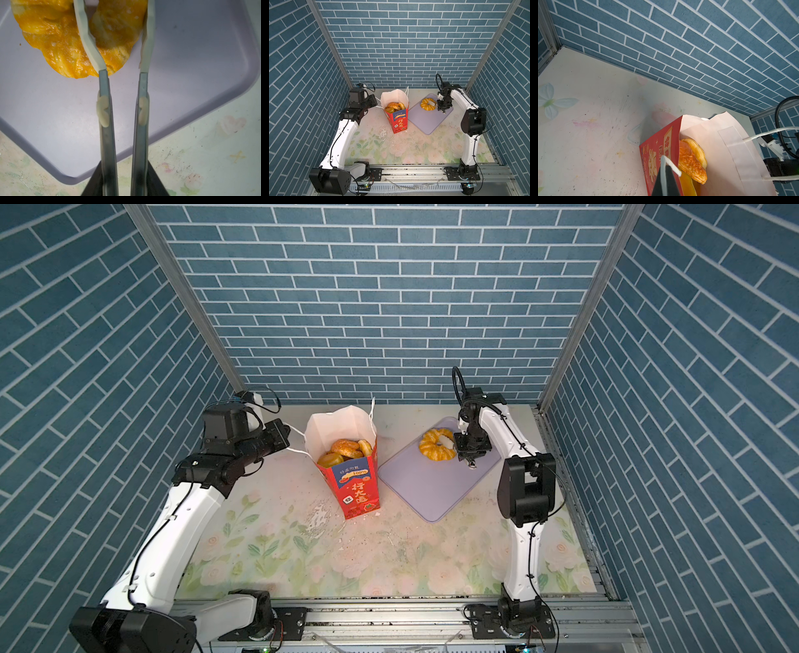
Prompt: Give the horizontal offset in the image from the fingertips to the lilac tray at [48, 110]. No need to be exact.
Response: Roughly 12 cm to the left.

Prompt: From where this photo was taken, how far away is the lilac tray at [48, 110]? No need to be exact.
Response: It's about 19 cm away.

